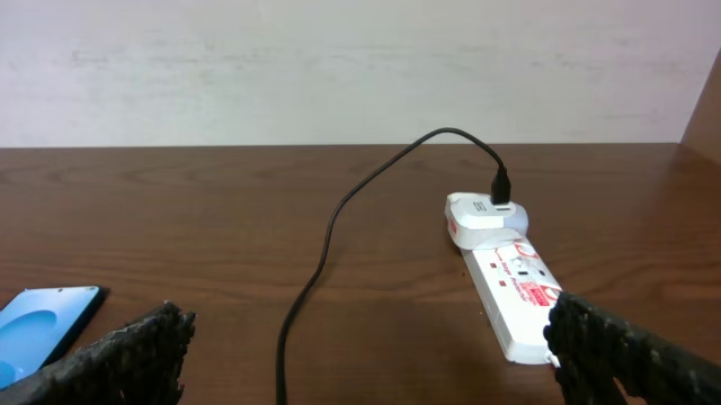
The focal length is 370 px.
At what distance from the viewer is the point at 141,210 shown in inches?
17.74

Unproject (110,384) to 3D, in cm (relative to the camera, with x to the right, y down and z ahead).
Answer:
(-4.5, 3.4, 6.7)

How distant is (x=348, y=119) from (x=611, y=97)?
16.82 inches

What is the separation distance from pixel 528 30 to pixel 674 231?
0.33 metres

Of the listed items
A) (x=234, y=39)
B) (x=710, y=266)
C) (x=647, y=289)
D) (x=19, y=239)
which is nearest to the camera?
(x=647, y=289)

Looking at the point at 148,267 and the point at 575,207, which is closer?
the point at 148,267

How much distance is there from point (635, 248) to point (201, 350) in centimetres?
43.4

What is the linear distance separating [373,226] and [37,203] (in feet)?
1.43

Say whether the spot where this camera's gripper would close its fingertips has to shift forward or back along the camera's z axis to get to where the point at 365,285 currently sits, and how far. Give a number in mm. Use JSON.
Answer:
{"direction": "forward", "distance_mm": 246}

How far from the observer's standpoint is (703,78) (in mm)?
572

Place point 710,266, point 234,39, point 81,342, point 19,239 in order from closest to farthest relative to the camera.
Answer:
point 81,342
point 710,266
point 19,239
point 234,39

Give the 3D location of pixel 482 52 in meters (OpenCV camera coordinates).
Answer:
(0.190, -0.224, 0.549)

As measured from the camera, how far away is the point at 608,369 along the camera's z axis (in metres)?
0.07

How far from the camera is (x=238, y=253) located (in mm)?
380

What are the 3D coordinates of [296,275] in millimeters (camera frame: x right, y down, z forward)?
(-58, 72, 353)

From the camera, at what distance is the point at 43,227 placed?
41.8 centimetres

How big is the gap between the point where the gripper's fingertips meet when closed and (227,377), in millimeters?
212

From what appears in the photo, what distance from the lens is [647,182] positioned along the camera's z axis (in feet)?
1.66

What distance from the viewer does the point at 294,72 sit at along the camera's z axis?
1.843ft

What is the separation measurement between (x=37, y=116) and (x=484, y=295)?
0.72 meters

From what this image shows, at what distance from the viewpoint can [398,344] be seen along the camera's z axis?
285mm

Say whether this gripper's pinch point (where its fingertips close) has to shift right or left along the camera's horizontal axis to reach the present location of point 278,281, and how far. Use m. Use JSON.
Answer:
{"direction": "left", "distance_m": 0.073}

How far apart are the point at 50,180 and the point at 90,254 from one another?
0.23m

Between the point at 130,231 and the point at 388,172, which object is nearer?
the point at 130,231

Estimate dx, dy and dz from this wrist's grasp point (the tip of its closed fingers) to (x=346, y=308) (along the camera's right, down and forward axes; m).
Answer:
(-0.009, 0.059, 0.221)

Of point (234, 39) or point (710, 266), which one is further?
point (234, 39)

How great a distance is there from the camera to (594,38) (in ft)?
1.77
